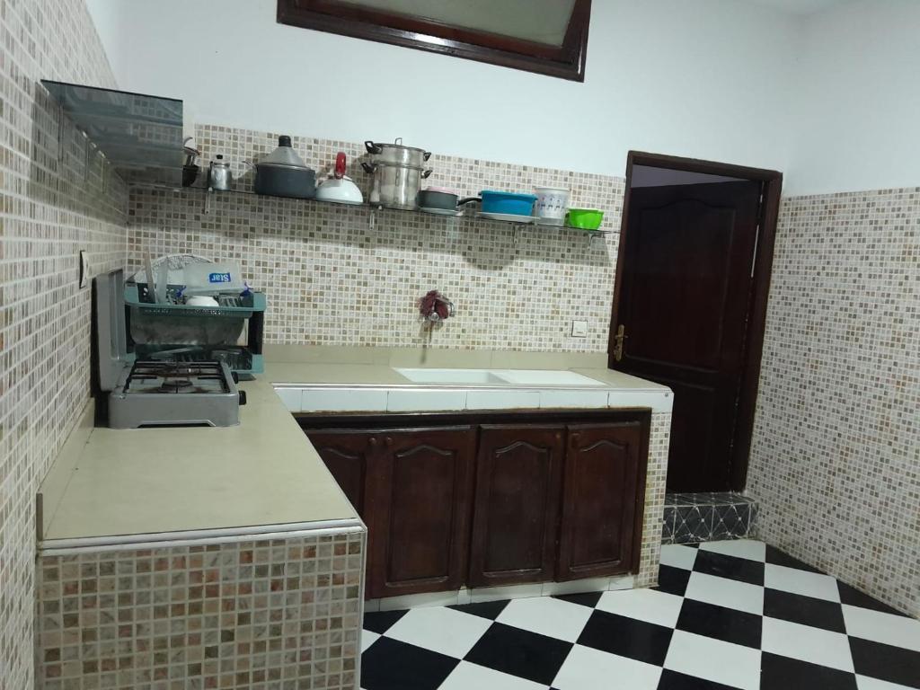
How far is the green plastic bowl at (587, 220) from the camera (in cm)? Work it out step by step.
Edge pixels: (566, 217), (602, 220)
Actual size ≈ 16.8 cm
Size in the image = √((602 - 566)² + (220 - 217)²) = 36 px
Focal length ≈ 710 px
Distance from the camera = focal length · actual size / size in the image = 710 · 16.8 / 36 = 331.3 cm
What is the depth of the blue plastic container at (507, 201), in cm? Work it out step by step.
Edge pixels: (480, 200), (534, 205)
Actual size ≈ 23.5 cm
Size in the image = √((534 - 480)² + (205 - 200)²) = 54 px
Distance from the camera = focal length · actual size / size in the image = 710 · 23.5 / 54 = 309.0 cm
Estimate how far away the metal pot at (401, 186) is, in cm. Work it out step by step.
Edge pixels: (362, 164), (430, 175)
Actual size ≈ 28.2 cm
Size in the image = √((430 - 362)² + (175 - 164)²) = 69 px
Distance from the camera = focal length · actual size / size in the image = 710 · 28.2 / 69 = 290.2 cm
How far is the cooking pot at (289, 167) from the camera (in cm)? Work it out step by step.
Edge pixels: (285, 135), (285, 197)
Actual size ≈ 24.1 cm
Size in the image = 197 - 135 = 62 px
Distance from the camera = focal length · actual size / size in the image = 710 · 24.1 / 62 = 276.0 cm
